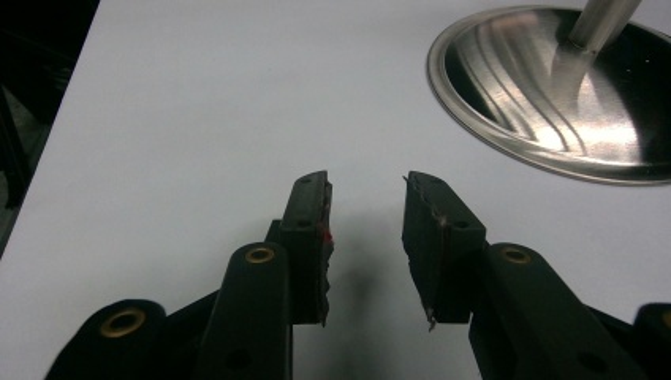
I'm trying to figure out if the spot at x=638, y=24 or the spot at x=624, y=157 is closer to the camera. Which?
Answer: The spot at x=624, y=157.
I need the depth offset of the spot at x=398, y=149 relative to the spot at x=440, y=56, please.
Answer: -1.4 inches.
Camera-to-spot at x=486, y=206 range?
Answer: 5.3 inches.
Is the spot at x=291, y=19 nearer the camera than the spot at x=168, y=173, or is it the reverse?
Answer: The spot at x=168, y=173.
